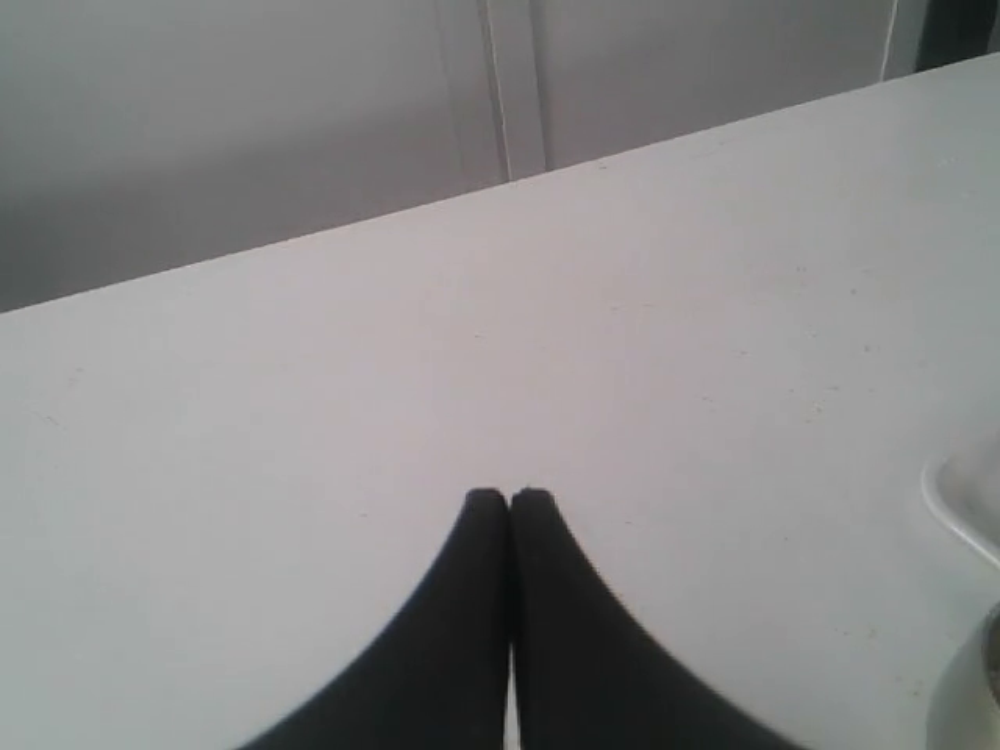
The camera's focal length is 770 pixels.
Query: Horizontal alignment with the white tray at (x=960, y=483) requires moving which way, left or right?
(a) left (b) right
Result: b
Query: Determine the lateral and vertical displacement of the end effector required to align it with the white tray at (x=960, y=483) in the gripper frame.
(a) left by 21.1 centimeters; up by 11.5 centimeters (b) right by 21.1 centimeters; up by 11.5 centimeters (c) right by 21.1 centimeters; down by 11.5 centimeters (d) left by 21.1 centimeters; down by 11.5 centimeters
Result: c
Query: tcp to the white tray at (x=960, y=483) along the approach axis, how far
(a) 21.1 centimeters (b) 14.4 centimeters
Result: a
